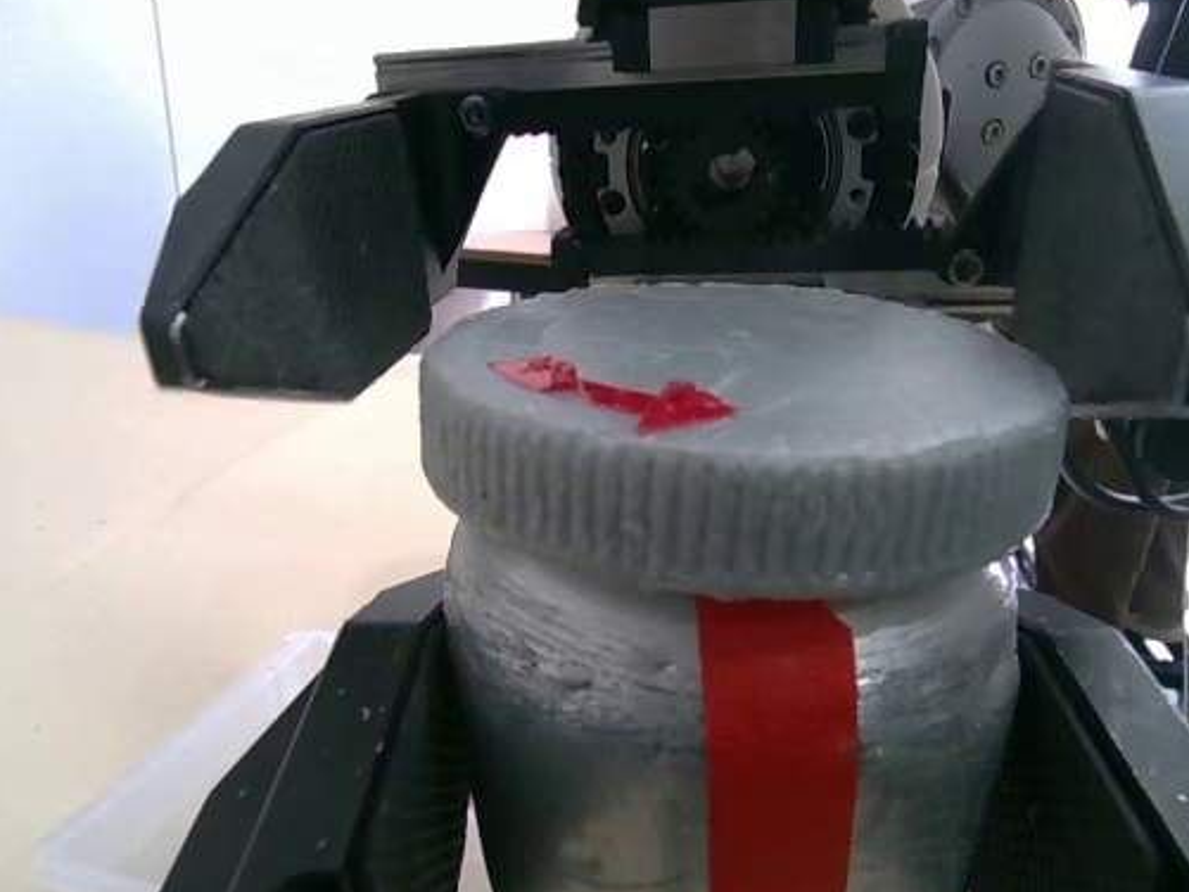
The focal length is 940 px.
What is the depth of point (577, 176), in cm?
13.1
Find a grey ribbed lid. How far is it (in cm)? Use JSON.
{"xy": [884, 456], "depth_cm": 5.8}
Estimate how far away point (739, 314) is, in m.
0.084
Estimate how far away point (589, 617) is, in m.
0.064
